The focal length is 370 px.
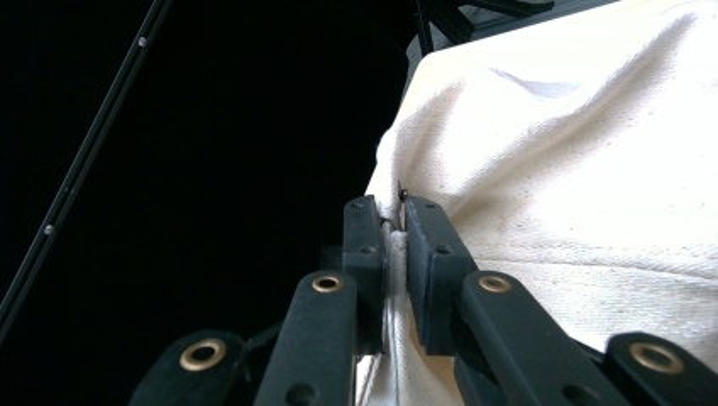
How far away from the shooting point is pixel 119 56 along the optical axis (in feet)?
2.830

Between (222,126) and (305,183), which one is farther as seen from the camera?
(305,183)

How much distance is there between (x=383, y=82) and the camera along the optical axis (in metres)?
1.305

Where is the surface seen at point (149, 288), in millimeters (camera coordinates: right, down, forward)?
(-558, 230, 980)

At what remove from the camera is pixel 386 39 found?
129.2 centimetres

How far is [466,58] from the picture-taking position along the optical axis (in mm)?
565

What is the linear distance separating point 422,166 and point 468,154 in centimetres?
2.1

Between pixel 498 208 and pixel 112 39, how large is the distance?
100.5 cm

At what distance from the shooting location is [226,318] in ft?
3.648

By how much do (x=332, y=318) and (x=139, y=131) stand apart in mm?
1022

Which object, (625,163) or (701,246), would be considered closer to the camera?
(701,246)

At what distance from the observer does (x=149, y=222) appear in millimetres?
953

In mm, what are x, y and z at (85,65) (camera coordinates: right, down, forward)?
(-622, -314, 832)

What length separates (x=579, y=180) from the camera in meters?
0.169

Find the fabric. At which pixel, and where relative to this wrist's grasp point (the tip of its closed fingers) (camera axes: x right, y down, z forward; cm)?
(576, 170), offset (9.1, -2.2, 5.6)

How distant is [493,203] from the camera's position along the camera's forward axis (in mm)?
180

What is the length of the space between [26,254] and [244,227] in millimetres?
494

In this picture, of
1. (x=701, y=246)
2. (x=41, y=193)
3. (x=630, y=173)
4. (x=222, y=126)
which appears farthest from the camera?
(x=222, y=126)
